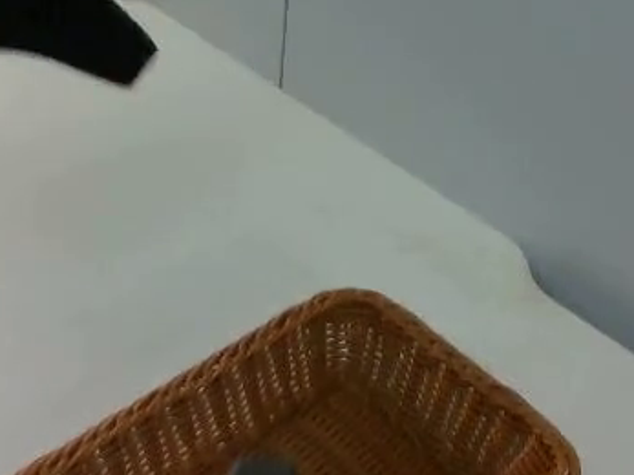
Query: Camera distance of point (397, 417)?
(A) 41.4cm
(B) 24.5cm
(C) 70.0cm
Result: C
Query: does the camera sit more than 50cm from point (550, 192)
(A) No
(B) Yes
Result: B
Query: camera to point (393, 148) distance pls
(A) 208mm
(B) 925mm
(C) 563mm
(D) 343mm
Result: B
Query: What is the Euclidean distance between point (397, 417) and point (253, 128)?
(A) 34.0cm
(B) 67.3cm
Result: A
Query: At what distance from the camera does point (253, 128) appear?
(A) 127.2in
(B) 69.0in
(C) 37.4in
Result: C
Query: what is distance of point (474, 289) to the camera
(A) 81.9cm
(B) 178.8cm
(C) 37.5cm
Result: A
